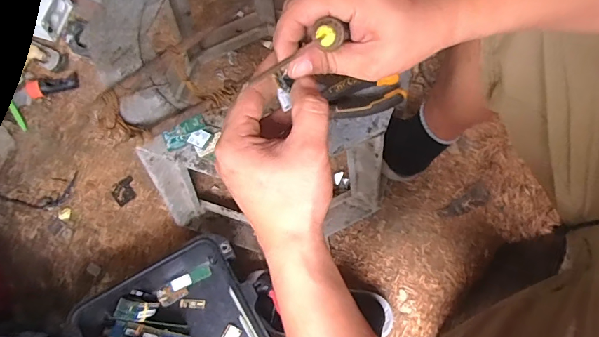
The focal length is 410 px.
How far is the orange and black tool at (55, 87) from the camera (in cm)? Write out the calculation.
Opposite edges: (25, 91), (78, 80)
Real span parallel to the image plane ≈ 11.7 cm
Apparent span = √((78 - 25)² + (91 - 80)²) = 54 px
Distance from the camera = focal length × real span / apparent span = 410 × 11.7 / 54 = 88.8 cm
